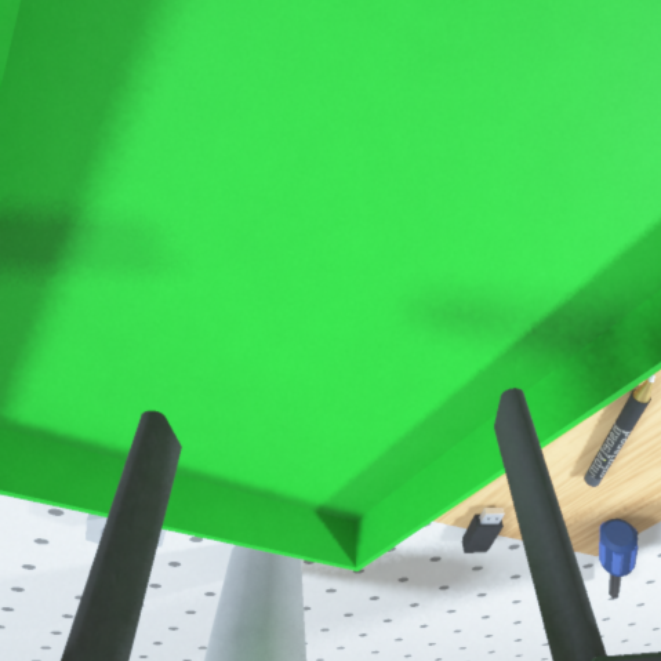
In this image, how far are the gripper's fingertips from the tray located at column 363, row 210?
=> 7.2 cm, roughly.
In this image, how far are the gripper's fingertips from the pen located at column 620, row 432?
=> 18.1 cm, roughly.
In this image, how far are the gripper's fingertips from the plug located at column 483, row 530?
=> 22.1 cm, roughly.
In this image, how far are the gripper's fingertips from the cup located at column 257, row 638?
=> 21.4 cm, roughly.
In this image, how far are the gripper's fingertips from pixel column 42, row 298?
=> 12.6 cm, roughly.
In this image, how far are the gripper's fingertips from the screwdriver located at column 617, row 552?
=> 27.5 cm, roughly.
